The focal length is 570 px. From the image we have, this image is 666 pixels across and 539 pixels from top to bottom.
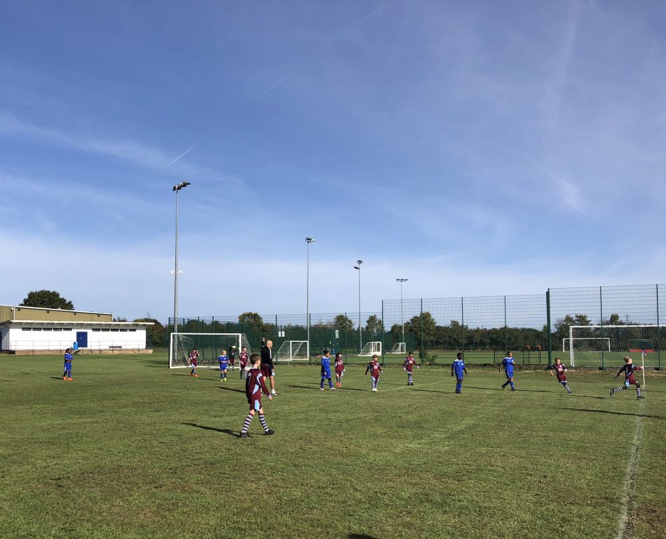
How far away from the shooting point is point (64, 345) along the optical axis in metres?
71.7

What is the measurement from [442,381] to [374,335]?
95.3 feet

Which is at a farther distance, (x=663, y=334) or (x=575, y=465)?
(x=663, y=334)

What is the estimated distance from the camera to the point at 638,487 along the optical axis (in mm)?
8617

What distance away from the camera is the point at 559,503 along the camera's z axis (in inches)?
309

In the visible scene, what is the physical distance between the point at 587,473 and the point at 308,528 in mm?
5199

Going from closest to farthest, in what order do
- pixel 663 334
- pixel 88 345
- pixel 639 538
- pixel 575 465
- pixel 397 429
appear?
1. pixel 639 538
2. pixel 575 465
3. pixel 397 429
4. pixel 663 334
5. pixel 88 345

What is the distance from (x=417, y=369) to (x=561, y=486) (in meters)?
32.0

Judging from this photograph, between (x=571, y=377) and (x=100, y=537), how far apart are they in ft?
101

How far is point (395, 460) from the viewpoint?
1044cm

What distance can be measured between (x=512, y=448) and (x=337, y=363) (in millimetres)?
15208

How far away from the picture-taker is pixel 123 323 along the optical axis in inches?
3012

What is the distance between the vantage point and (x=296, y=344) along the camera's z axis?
51281 mm

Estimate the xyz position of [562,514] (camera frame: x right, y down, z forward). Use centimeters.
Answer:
(295, 315, 740)

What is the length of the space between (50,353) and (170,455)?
2597 inches

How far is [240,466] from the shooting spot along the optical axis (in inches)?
392

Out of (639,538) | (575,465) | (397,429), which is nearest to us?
(639,538)

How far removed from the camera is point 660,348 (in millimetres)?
38594

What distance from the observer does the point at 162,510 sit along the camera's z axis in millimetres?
7504

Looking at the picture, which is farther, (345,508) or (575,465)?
(575,465)

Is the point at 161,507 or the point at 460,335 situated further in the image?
the point at 460,335

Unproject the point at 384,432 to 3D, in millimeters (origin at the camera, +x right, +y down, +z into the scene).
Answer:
(1198, 3793, 13336)

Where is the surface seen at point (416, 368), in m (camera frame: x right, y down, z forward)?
(5.98, 7.07, 41.09)
